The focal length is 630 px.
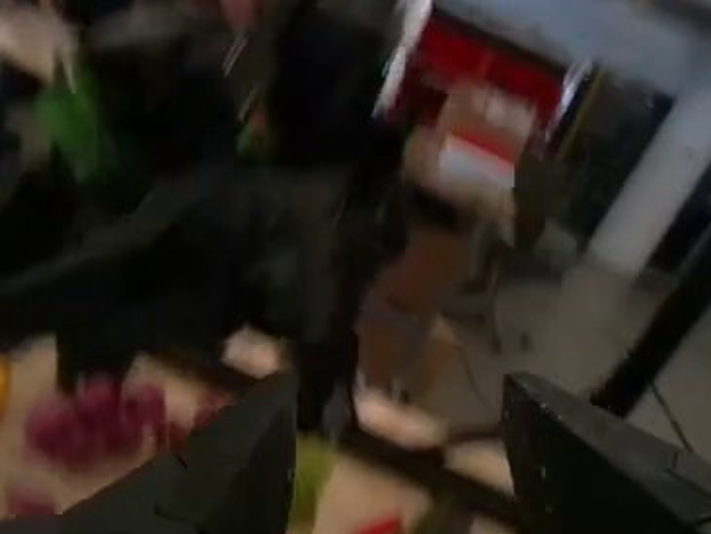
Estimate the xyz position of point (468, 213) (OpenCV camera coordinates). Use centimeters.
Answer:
(49.3, -23.2, 278.2)

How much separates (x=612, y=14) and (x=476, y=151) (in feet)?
10.387

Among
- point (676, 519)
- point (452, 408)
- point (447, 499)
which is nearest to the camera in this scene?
point (676, 519)

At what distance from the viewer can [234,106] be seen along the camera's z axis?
0.829 feet

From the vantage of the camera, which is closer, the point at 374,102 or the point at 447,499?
the point at 374,102

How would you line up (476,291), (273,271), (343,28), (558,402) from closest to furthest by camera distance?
(558,402), (273,271), (343,28), (476,291)

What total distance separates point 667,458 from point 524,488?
2.6cm

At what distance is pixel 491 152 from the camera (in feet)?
9.756

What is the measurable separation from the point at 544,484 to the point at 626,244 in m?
6.007

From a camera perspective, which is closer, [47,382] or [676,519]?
[676,519]

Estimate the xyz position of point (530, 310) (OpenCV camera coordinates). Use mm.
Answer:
(1372, 347, 4953)

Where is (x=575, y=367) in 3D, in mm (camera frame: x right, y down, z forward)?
(1481, 678, 4235)

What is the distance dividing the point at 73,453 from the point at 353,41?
1.788 ft

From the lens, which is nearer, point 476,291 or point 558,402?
point 558,402

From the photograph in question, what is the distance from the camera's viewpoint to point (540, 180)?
3735 mm

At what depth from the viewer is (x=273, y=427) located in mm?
82

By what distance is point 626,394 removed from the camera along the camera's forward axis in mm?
795

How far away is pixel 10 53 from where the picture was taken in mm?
2419

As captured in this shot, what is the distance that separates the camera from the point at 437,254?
2.802 m

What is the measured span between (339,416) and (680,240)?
5.768 meters

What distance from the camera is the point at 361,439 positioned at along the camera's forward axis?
2.996 ft

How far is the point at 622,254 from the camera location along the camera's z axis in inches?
222.00

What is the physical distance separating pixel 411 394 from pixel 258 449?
301.0cm
